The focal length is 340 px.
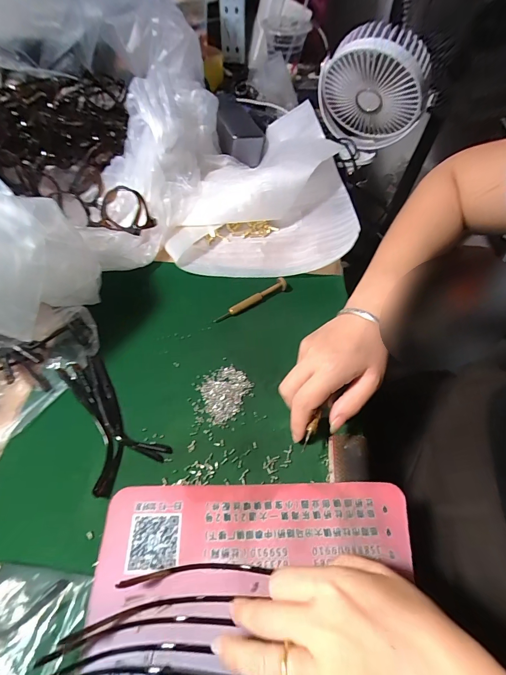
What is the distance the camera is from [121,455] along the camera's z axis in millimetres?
286

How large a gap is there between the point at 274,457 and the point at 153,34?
61.3 centimetres

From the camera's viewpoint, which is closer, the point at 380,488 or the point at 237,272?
the point at 380,488

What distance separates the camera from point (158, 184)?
1.386ft

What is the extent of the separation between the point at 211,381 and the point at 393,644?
0.744ft

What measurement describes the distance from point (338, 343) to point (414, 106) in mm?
426

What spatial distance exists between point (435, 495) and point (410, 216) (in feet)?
0.920

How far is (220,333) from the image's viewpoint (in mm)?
364

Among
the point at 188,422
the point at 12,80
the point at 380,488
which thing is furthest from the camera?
the point at 12,80

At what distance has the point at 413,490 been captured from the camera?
0.375 metres

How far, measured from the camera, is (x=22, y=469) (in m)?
0.284

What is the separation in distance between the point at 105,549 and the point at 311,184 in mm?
433

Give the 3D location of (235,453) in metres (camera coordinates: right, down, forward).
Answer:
(-0.015, 0.102, 0.297)

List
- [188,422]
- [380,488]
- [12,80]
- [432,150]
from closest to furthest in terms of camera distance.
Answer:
[380,488] → [188,422] → [12,80] → [432,150]

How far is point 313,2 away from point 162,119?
20.66 inches

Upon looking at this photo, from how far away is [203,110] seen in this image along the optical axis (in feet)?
1.543

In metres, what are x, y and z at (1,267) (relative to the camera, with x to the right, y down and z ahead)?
(-0.189, -0.053, 0.255)

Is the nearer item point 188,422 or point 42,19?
point 188,422

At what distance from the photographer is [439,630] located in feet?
0.554

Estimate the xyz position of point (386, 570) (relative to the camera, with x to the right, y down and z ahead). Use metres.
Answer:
(0.082, 0.143, 0.208)

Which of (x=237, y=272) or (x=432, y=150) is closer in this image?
(x=237, y=272)

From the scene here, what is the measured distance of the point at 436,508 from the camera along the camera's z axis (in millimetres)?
334

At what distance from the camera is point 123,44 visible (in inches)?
19.42
